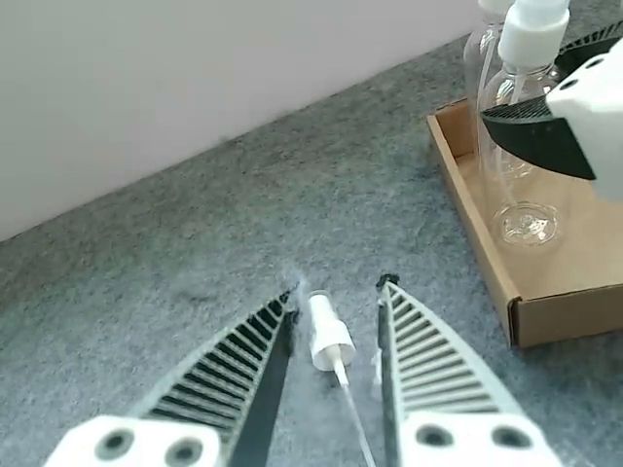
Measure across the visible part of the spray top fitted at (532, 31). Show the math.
True span ≈ 2.2 cm
Edges: (504, 24), (562, 40)
Apparent span = √((562 − 504)² + (40 − 24)²) = 60 px
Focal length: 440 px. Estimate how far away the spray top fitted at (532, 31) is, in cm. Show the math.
Depth = focal length × true span ÷ apparent span = 440 × 2.2 ÷ 60 = 16.1 cm
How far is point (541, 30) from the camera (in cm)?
16.4
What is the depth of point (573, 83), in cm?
12.5
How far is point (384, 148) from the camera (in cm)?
34.3
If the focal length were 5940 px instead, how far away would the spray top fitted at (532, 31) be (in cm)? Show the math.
Depth = focal length × true span ÷ apparent span = 5940 × 2.2 ÷ 60 = 217.8 cm
